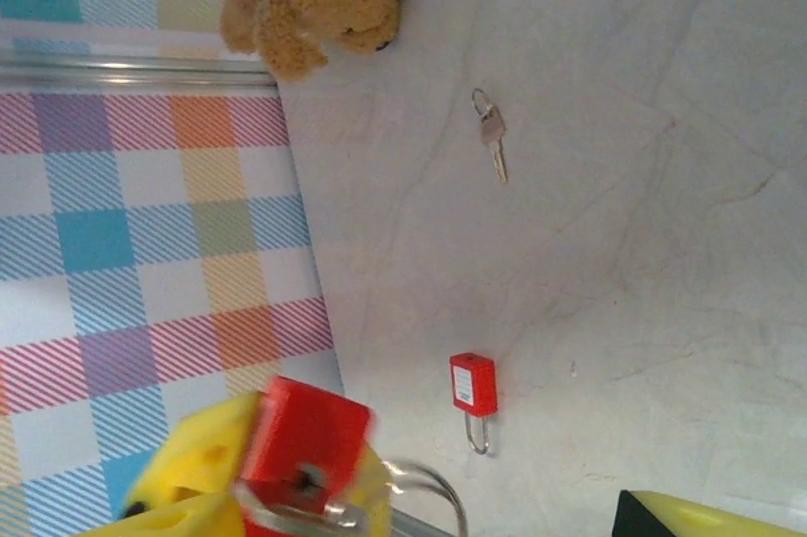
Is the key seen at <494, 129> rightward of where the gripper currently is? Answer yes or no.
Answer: yes
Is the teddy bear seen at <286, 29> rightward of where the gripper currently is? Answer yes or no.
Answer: no
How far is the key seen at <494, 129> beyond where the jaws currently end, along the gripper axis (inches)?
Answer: Approx. 12.8 inches.
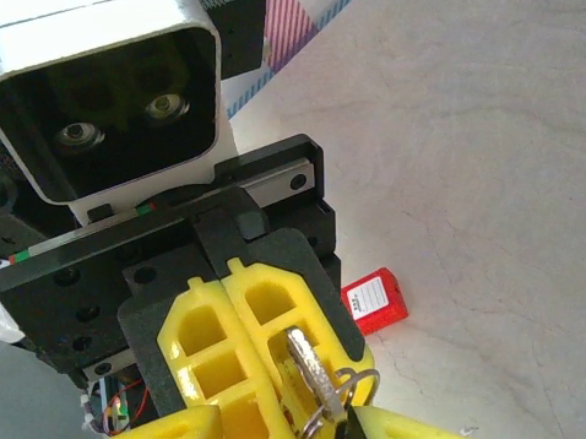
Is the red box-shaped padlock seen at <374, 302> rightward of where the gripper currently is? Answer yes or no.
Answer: yes
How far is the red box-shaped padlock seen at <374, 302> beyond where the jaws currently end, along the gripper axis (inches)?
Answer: Approx. 9.4 inches.
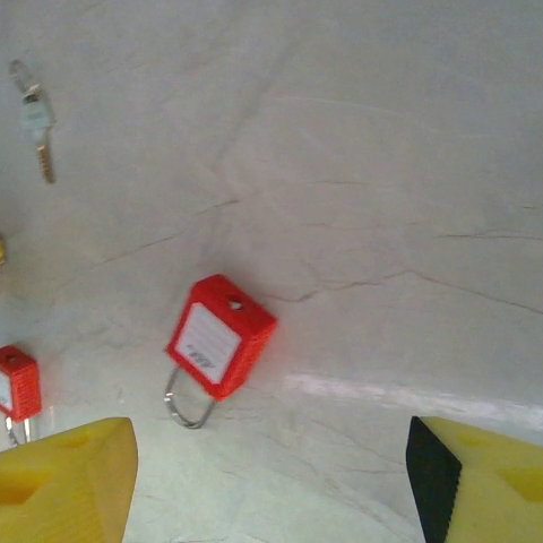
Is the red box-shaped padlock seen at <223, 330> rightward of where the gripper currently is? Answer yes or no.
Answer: no
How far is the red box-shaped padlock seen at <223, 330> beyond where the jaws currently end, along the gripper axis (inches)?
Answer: Approx. 3.8 inches.
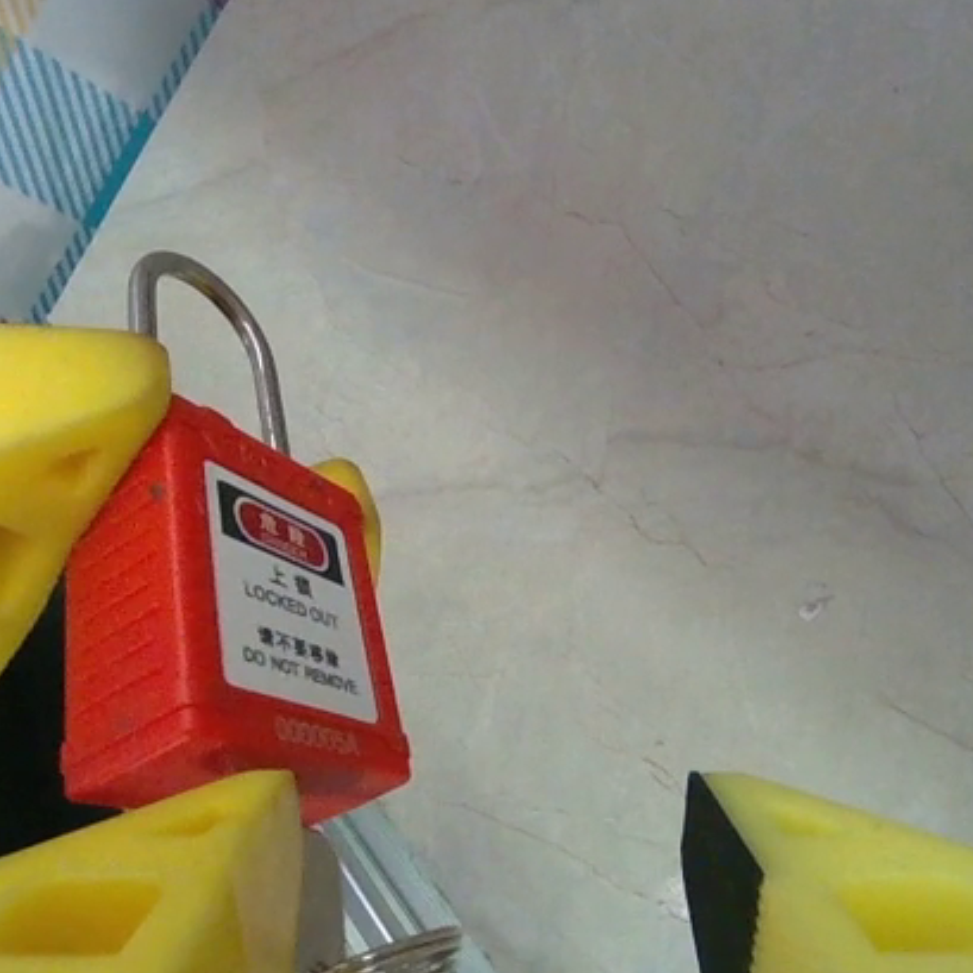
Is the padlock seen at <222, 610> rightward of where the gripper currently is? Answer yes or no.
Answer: no
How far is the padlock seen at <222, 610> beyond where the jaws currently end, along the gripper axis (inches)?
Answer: Approx. 0.7 inches.
